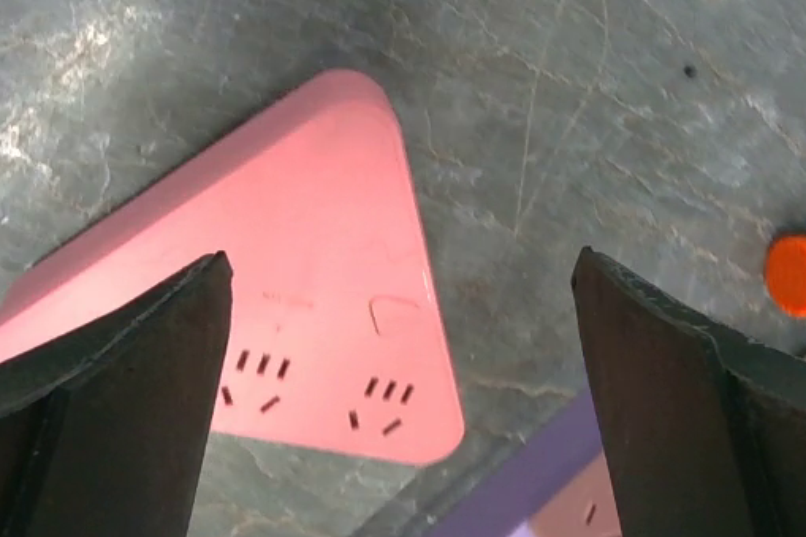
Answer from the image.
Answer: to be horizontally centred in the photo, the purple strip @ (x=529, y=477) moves left.
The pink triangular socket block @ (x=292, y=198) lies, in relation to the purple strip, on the left side of it in the image.
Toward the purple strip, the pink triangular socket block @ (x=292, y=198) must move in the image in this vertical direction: down.
